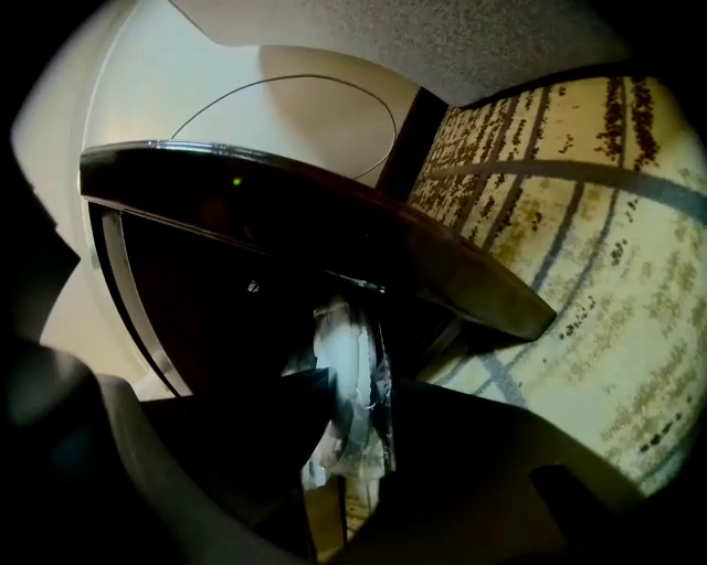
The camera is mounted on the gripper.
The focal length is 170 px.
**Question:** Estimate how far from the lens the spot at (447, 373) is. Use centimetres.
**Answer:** 18.2 centimetres

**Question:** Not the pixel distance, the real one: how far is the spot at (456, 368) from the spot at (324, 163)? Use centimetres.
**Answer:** 60.3 centimetres

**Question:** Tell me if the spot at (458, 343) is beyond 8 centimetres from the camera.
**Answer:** yes

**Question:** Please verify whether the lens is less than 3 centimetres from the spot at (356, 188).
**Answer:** no

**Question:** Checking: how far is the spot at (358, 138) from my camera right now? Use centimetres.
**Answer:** 41.7 centimetres

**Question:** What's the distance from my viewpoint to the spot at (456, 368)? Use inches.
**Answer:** 6.8 inches

